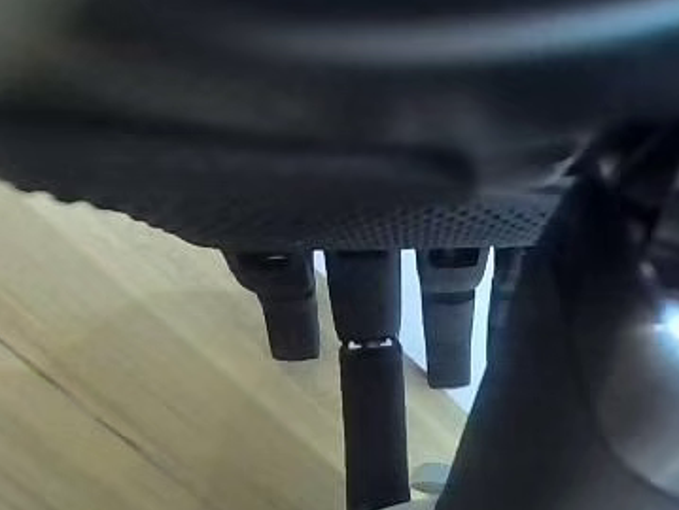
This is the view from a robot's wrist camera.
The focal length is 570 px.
Find the distance between the spot at 645,21 and the camera. Give it in centimeters. Answer in JSON.
Answer:
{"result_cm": 4.6}
Can you tell how far the spot at 636,448 is from the camera (centimeters)? Answer in JSON.
Answer:
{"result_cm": 4.7}
How far off is the spot at 335,199 from whoever took this picture (centimeters)? Answer in JSON.
Answer:
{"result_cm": 7.3}
Depth to the spot at 534,367, please. Give it in centimeters. Answer in JSON.
Answer:
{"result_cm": 5.8}
